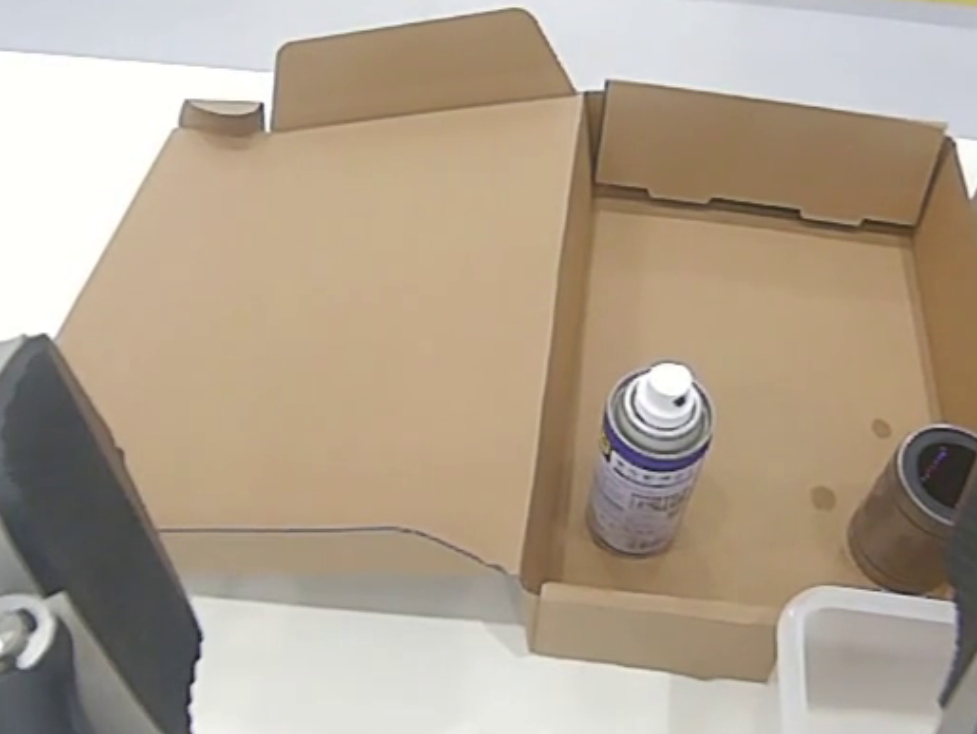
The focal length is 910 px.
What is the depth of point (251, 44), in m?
2.03
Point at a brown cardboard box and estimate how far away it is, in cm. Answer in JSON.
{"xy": [356, 328], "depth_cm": 44.9}
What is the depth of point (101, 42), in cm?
201.3
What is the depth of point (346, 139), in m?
0.56
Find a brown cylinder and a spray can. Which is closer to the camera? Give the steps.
Brown cylinder: pixel (898, 537), depth ≈ 39.6 cm
Spray can: pixel (660, 424), depth ≈ 35.0 cm
Compare the depths: 35.0 < 39.6
Answer: spray can
